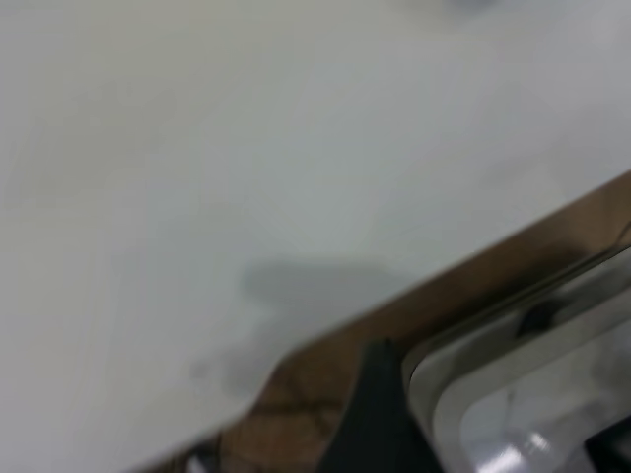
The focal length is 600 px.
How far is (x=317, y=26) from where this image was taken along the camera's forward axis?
0.433 meters

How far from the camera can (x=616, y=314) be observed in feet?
2.784

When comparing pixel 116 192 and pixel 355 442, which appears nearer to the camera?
pixel 355 442

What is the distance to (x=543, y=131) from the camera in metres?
0.433

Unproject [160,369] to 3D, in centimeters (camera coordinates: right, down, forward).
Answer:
(-10.6, 8.3, 39.8)

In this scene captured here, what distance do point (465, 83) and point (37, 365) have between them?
13.72 inches

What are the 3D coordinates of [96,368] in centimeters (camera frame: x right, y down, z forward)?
(-14.7, 8.1, 39.7)

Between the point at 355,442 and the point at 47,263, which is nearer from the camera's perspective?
the point at 355,442

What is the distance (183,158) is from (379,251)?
14.9cm

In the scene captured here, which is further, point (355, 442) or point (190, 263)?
point (190, 263)

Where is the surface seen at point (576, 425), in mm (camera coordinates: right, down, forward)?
(343, 246, 825)

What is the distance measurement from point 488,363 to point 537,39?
530mm

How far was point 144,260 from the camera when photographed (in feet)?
1.334

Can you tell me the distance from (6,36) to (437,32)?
29.9 centimetres

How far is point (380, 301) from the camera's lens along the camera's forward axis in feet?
1.349

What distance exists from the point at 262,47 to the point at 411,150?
12.8 cm

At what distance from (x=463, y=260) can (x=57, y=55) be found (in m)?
0.312

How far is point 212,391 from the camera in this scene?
1.306 feet

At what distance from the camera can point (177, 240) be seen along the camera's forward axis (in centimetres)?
40.9

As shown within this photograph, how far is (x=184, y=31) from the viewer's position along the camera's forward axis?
42.6 centimetres

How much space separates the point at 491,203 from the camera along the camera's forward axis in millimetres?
424
